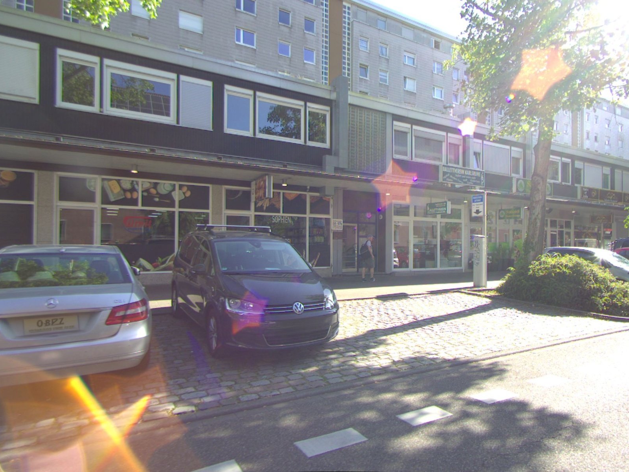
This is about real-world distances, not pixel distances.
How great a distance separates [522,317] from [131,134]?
11624 millimetres

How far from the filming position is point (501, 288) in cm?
1090

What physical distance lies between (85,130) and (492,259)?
17.8m

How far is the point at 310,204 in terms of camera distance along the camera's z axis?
48.6 ft

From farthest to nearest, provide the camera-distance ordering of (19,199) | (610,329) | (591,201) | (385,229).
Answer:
1. (591,201)
2. (385,229)
3. (19,199)
4. (610,329)

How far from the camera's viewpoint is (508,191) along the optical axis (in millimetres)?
17055

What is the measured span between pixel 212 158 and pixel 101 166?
11.3ft

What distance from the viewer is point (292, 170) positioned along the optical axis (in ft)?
40.9

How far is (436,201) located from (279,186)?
22.3ft

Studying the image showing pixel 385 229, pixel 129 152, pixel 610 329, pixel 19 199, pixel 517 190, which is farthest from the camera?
pixel 517 190

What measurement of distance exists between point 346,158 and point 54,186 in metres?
9.77

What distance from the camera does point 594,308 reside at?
8.39 m

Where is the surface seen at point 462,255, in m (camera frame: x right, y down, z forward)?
(7.33, 0.93, 18.64)

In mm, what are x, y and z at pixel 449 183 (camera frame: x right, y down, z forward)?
(5456, -2014, 15297)

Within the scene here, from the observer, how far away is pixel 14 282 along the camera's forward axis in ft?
12.8

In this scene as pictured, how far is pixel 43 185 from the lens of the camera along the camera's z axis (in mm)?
11059

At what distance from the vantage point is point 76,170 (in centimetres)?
1142

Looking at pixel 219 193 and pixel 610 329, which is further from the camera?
pixel 219 193

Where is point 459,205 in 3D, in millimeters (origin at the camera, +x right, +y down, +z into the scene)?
(7127, -1463, 18573)

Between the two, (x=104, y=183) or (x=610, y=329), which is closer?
(x=610, y=329)

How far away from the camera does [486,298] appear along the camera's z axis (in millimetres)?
9922

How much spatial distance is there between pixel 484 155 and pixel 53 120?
59.0 ft
